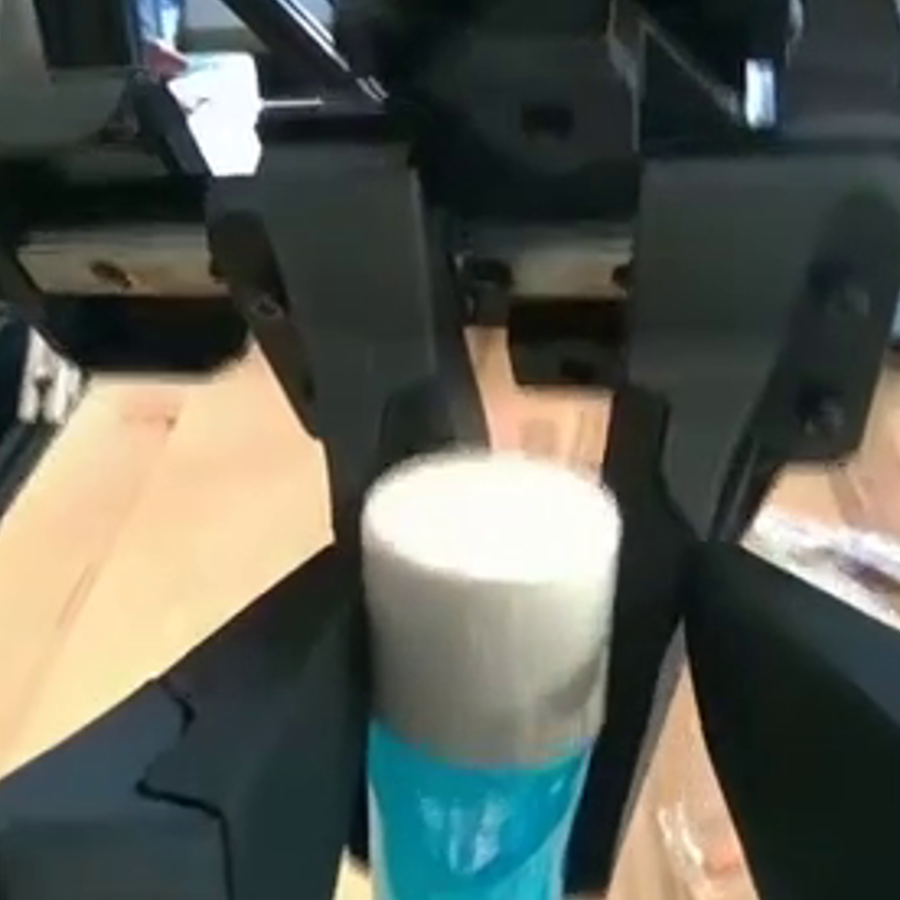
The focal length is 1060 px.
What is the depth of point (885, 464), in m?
0.468
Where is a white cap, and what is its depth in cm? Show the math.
Location: (490, 523)
Endpoints: (490, 454), (490, 764)
Size in pixels = 764 - 454 = 310 px
True size ~ 2.7 cm
Distance = focal length * true size / size in pixels = 1060 * 2.7 / 310 = 9.2 cm
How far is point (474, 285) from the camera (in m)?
0.154
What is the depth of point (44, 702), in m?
0.348
